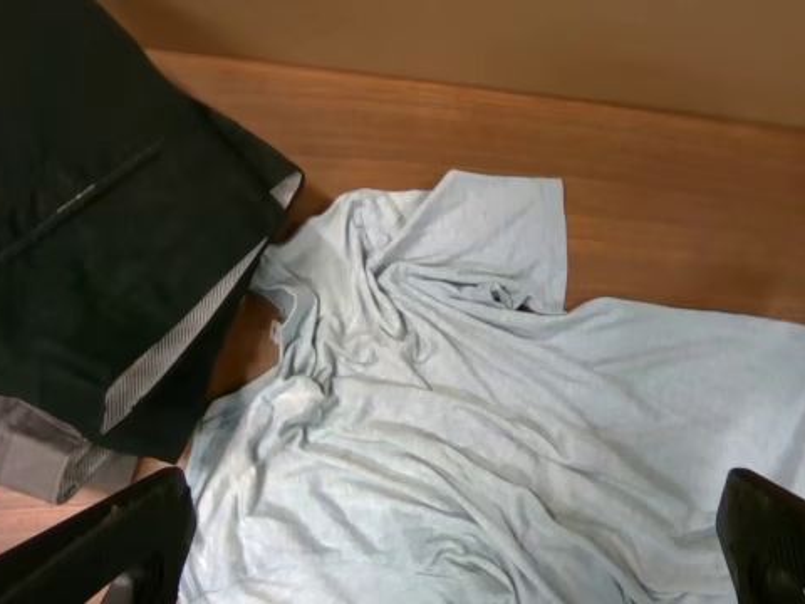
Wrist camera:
Query: does the gripper need to shift right to line up with the black garment at pixel (99, 207)
Result: nope
Query: Which way is the grey garment at pixel (483, 443), left or right of the gripper jaws?
Result: My answer: right.
Query: By how much should the gripper move forward to bring its tips level with the grey garment at pixel (483, 443)?
Result: About 287 mm, forward only.
Query: What's the range from the camera to the black garment at pixel (99, 207)?
Result: That's 349 mm.
